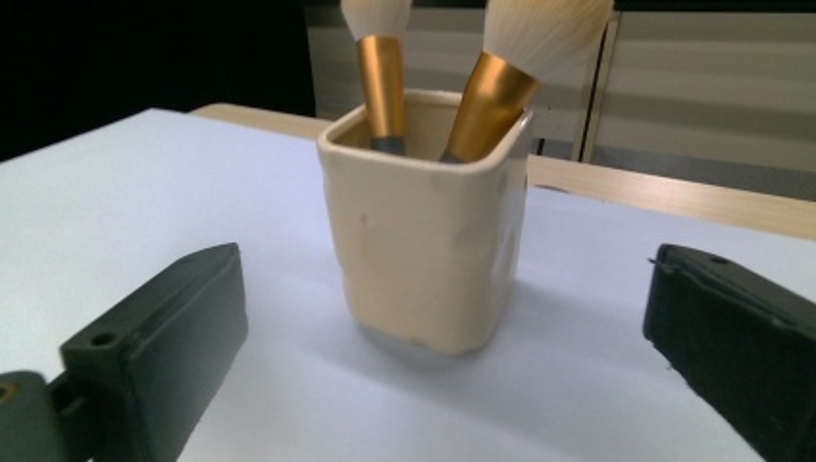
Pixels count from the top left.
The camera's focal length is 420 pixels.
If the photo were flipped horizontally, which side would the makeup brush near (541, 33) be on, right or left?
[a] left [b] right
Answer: [a]
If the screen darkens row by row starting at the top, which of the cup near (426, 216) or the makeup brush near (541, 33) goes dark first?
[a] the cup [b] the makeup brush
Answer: [b]
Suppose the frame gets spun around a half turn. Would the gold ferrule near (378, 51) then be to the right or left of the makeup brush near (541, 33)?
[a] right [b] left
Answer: [a]
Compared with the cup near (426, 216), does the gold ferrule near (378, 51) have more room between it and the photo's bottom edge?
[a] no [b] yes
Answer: [b]
